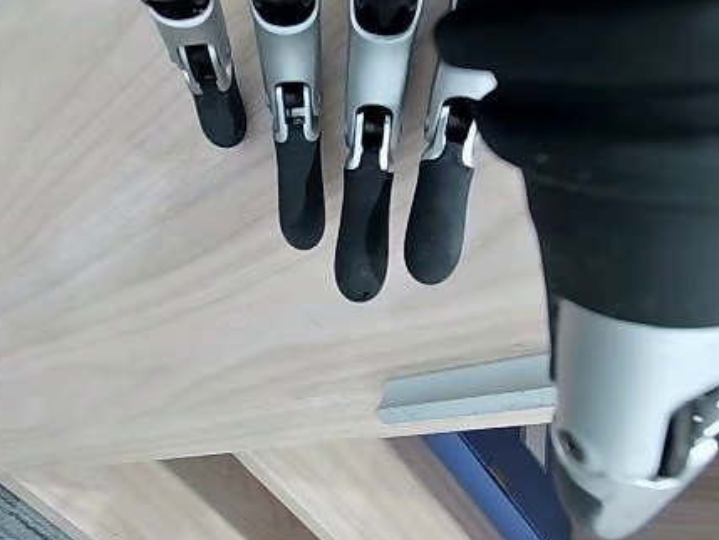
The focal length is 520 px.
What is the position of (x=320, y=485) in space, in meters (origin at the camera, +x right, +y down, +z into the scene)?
(-0.030, 0.165, 0.408)

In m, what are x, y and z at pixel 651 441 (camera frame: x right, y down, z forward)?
(0.038, 0.023, 0.072)

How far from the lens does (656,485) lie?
0.077 metres

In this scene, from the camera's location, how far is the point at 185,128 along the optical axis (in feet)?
0.599

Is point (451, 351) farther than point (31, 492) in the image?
No

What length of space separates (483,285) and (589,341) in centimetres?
11.9

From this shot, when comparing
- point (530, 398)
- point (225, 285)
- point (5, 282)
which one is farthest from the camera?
point (5, 282)

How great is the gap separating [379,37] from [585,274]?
0.083 meters

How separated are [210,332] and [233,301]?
0.033m

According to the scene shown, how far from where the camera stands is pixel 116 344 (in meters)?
0.298

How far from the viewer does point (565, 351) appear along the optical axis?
0.244 feet

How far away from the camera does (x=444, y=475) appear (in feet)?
1.685

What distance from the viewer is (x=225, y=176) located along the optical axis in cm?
19.2

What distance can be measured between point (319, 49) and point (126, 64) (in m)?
0.077

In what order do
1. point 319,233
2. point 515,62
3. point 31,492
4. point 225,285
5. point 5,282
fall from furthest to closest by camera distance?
1. point 31,492
2. point 5,282
3. point 225,285
4. point 319,233
5. point 515,62

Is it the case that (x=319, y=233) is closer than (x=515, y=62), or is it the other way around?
(x=515, y=62)

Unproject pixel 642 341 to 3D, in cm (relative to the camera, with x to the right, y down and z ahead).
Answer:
(3.3, 0.8, 6.3)

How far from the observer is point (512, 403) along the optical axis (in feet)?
0.638

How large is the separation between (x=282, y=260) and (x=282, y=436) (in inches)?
5.28

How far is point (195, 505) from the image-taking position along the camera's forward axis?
29.39 inches

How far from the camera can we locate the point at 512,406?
195 mm

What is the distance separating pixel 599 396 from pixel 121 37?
0.567 ft

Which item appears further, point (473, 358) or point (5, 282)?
point (5, 282)
